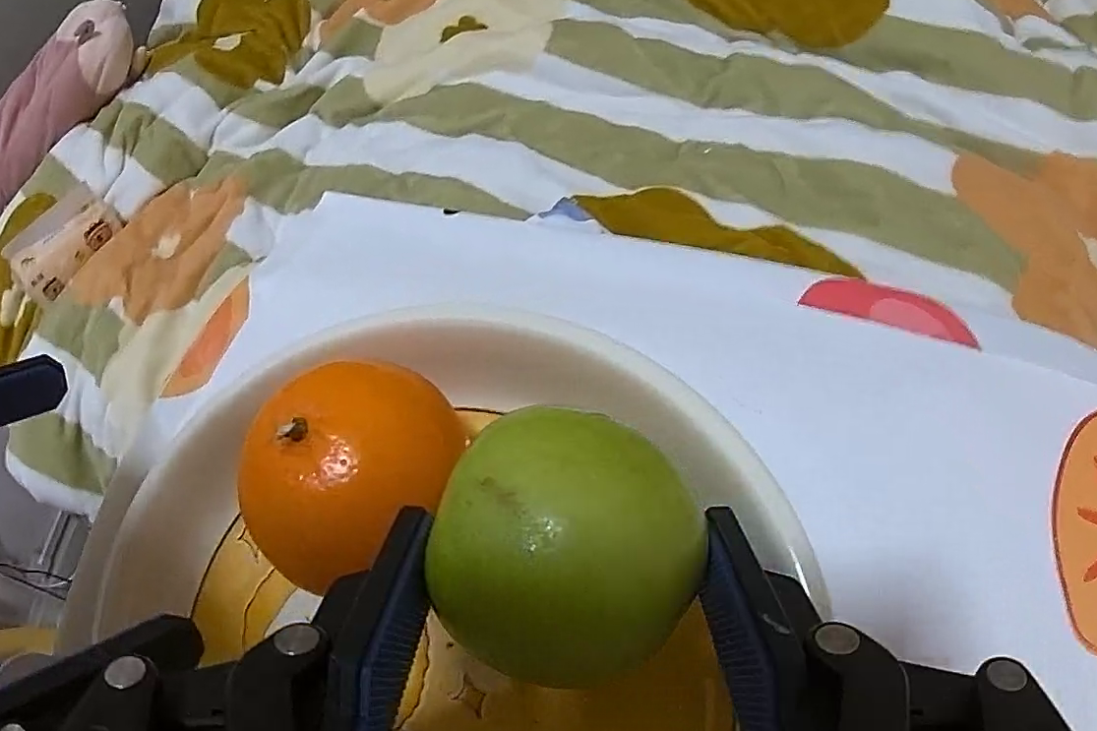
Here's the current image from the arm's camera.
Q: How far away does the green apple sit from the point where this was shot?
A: Approx. 9 cm
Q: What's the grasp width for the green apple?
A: Approx. 5 cm
